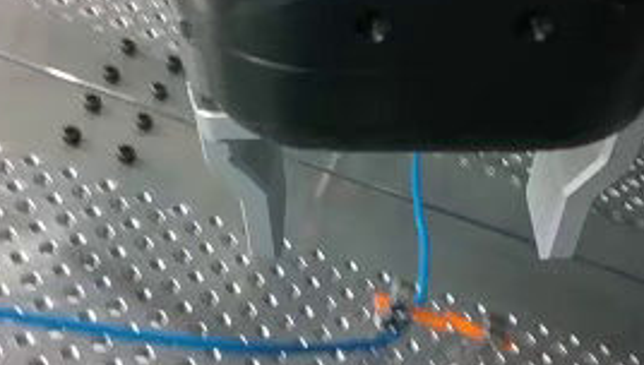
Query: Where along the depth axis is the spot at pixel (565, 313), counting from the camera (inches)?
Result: The spot at pixel (565, 313) has a depth from the camera of 17.4in.
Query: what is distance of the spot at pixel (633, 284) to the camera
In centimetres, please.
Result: The spot at pixel (633, 284) is at a depth of 47.8cm.
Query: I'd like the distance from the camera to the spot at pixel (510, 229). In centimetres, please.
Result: The camera is separated from the spot at pixel (510, 229) by 47.9cm.
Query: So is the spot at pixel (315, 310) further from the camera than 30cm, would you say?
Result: Yes
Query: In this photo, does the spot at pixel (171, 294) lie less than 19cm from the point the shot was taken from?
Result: No
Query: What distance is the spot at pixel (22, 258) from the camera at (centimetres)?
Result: Seen from the camera, the spot at pixel (22, 258) lies at a depth of 36.0cm.
